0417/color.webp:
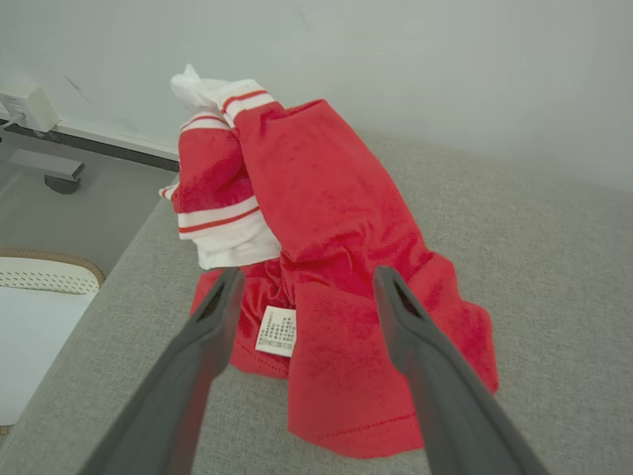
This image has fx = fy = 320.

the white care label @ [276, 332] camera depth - 163 mm
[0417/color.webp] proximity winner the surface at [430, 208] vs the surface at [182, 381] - The surface at [182, 381]
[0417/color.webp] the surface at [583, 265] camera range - 218 mm
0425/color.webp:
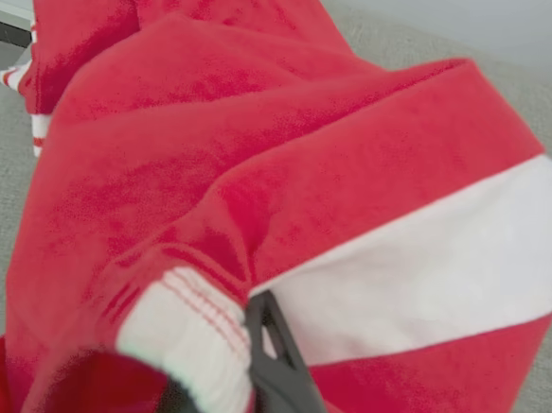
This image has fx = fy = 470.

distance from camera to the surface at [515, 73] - 303 mm
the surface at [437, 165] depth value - 110 mm
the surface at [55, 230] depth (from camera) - 117 mm
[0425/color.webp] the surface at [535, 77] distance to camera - 305 mm
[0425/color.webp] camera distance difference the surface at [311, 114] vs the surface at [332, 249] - 22 mm
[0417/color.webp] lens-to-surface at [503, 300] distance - 199 mm
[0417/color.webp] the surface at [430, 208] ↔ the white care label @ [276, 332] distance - 144 mm
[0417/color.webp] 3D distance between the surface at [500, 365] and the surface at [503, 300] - 40 mm
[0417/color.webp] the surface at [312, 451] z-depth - 155 mm
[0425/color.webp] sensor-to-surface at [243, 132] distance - 120 mm
